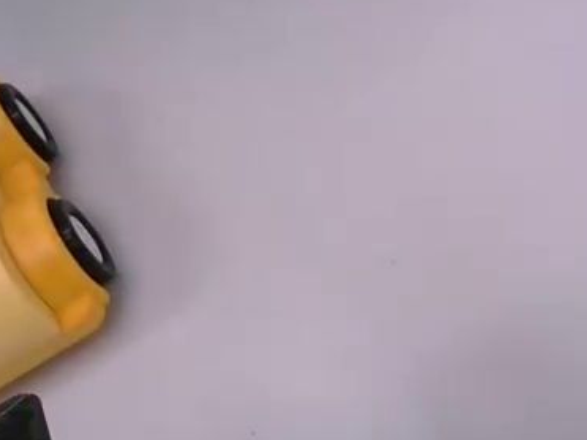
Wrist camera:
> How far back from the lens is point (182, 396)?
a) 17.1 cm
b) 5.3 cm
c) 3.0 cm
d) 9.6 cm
a
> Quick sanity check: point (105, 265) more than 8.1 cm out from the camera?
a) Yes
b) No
a
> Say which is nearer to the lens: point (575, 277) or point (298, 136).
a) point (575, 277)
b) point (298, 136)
a
